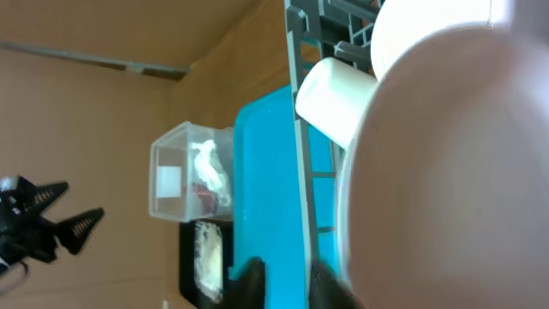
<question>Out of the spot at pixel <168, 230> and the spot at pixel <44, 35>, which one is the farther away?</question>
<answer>spot at pixel <168, 230></answer>
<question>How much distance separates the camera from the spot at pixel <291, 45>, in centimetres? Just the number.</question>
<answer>33</answer>
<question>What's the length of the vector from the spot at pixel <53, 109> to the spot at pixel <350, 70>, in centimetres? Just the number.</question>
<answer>101</answer>
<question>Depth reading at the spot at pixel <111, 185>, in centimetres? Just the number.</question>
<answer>103</answer>
